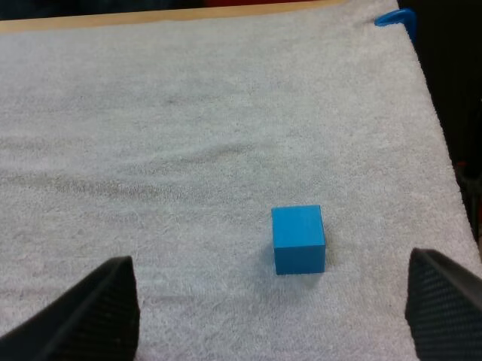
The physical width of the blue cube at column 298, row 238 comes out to 4 cm.
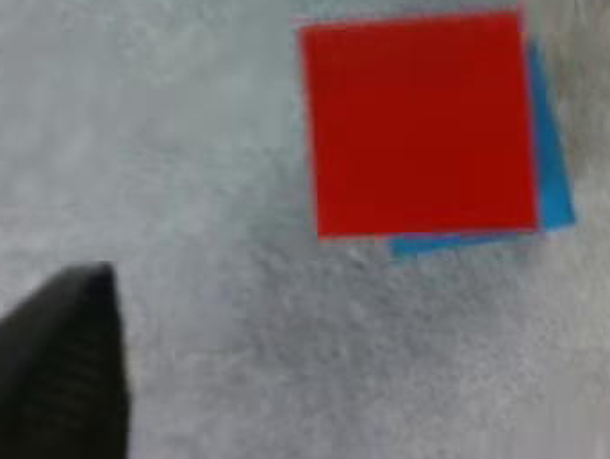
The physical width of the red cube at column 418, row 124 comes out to 4 cm.
